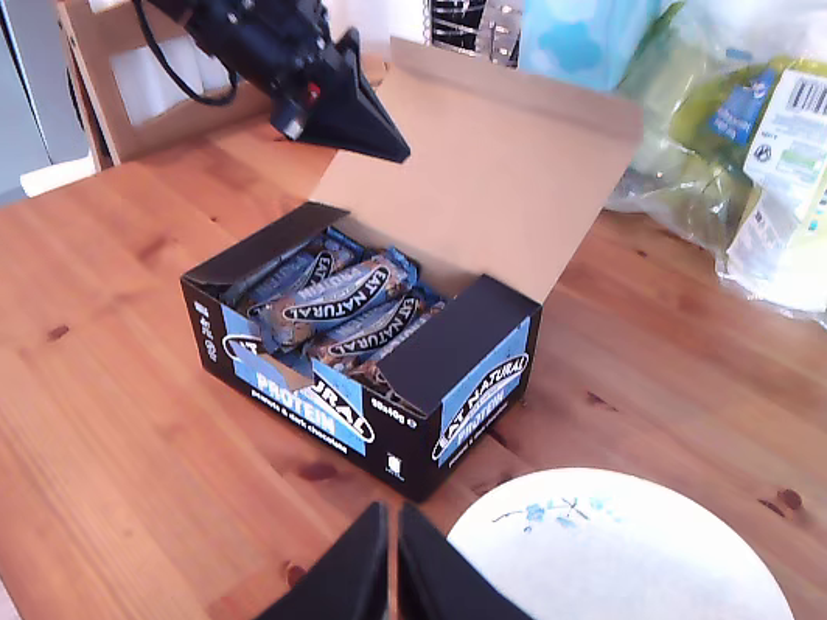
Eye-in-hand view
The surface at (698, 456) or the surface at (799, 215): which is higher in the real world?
The surface at (799, 215).

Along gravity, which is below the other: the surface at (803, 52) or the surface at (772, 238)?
The surface at (772, 238).

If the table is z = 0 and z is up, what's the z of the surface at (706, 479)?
0.0 cm.

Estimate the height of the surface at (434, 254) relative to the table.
9.1 cm.

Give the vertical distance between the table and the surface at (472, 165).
13.6 cm.

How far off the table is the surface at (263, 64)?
24.8 cm.

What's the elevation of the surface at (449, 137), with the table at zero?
14.5 cm.

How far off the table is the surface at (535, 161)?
14.6 cm.

